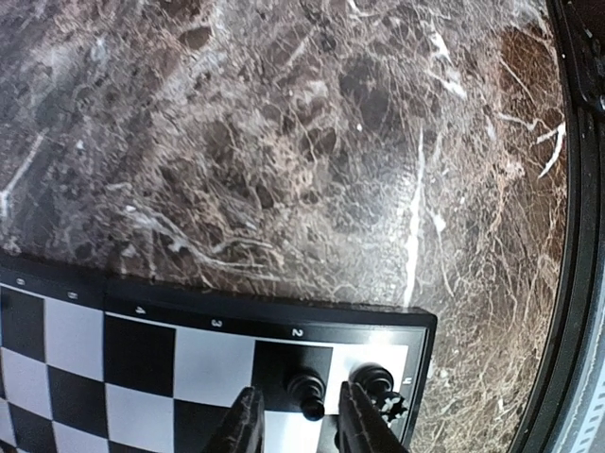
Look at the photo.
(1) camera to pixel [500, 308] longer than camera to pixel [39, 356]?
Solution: yep
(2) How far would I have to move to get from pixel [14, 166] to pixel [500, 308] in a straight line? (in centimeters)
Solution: 27.6
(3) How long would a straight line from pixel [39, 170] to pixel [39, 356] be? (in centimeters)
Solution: 9.2
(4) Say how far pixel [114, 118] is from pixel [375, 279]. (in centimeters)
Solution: 14.6
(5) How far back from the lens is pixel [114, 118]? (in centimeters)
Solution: 13.5
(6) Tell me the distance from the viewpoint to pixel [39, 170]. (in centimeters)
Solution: 12.9
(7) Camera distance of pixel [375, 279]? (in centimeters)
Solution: 14.4
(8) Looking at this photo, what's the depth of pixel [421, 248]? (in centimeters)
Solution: 14.7
